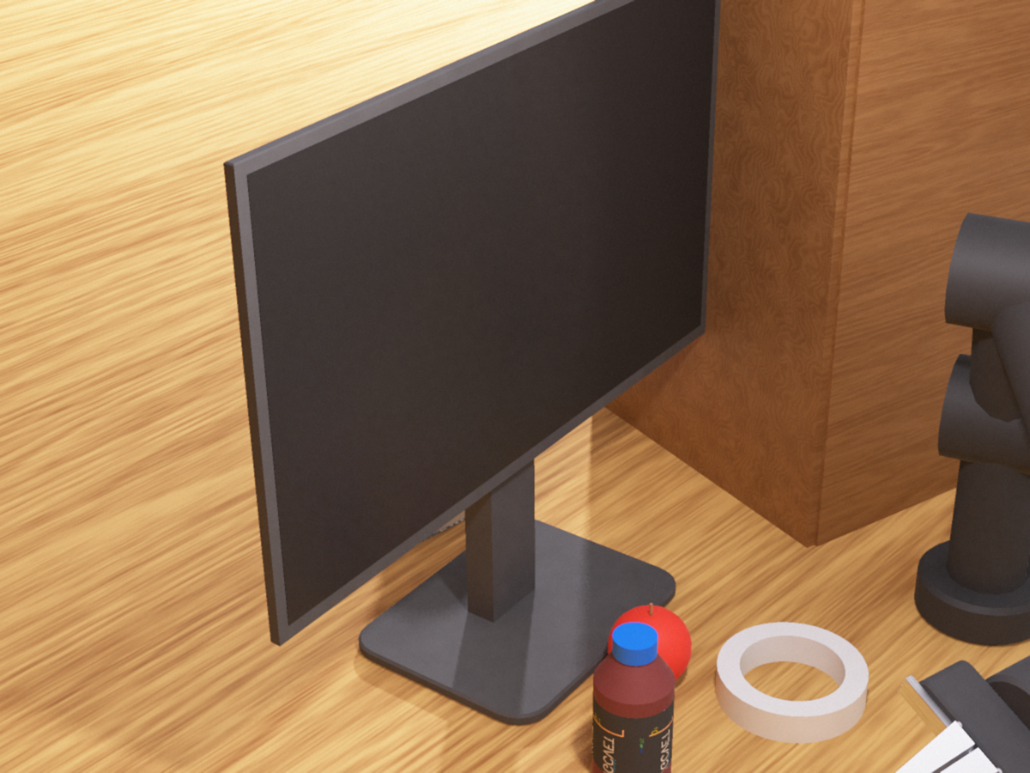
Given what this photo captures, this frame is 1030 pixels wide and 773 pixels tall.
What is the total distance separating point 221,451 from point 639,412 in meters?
0.383

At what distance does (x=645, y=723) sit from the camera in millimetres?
1143

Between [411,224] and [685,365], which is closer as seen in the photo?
[411,224]

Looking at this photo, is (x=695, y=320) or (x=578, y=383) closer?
(x=578, y=383)

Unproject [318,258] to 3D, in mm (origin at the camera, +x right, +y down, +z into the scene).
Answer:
(-115, -75, 1018)

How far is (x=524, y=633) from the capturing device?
4.318 ft

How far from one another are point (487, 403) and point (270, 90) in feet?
4.340

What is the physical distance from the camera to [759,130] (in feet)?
4.368

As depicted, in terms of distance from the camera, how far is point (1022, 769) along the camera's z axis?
3.223ft

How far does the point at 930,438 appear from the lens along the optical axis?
1.457m

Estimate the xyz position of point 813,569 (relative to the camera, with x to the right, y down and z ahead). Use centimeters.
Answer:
(24.1, 14.8, 140.2)

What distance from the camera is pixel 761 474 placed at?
1454 mm

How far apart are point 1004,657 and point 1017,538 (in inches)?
3.60

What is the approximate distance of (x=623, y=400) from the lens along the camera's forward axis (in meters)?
1.605

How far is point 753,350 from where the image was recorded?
1416 mm

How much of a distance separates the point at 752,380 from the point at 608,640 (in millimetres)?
262

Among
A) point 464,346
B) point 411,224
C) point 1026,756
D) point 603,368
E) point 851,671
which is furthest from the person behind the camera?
point 603,368
